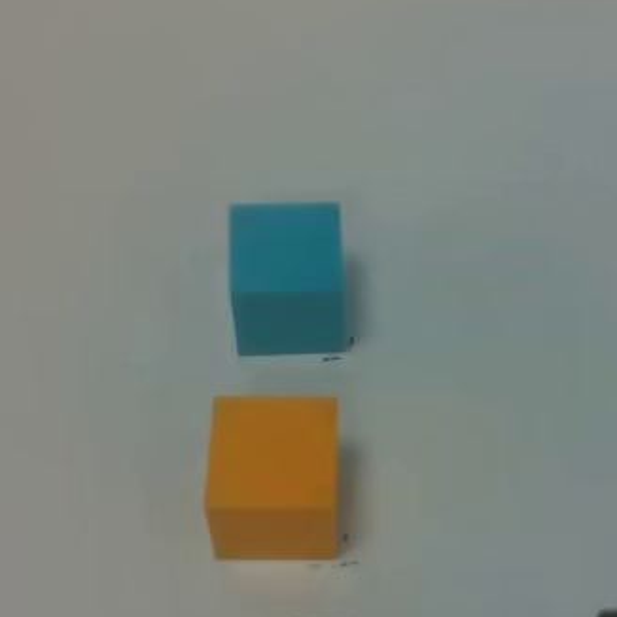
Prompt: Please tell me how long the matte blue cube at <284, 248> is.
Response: 5.5 centimeters

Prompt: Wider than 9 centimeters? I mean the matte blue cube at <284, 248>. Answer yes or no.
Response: no

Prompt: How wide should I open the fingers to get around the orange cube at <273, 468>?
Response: 4.0 centimeters

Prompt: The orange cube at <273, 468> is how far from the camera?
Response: 36.2 centimeters

